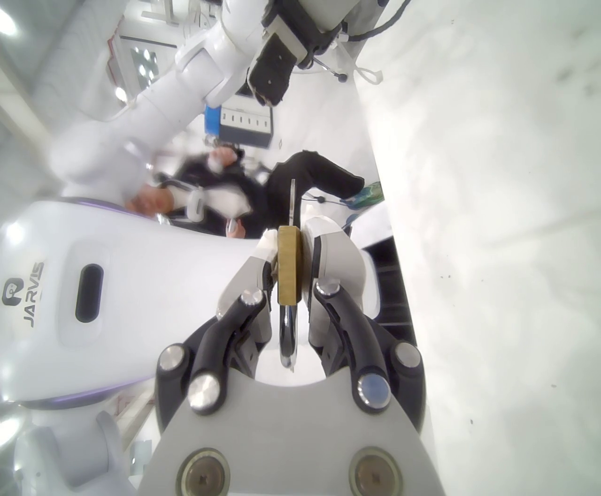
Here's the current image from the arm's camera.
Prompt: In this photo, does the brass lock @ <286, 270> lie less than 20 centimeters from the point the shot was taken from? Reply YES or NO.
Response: YES.

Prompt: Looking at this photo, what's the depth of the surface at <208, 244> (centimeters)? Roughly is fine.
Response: Close to 38 centimeters.

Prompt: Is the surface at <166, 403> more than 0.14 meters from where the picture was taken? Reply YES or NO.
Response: NO.

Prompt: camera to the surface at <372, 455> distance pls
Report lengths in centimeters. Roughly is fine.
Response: About 5 centimeters from the camera.

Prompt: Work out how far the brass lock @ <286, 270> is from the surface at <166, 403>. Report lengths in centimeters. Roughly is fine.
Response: Best guess: 5 centimeters.

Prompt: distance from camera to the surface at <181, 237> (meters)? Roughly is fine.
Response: Somewhere near 0.36 meters.

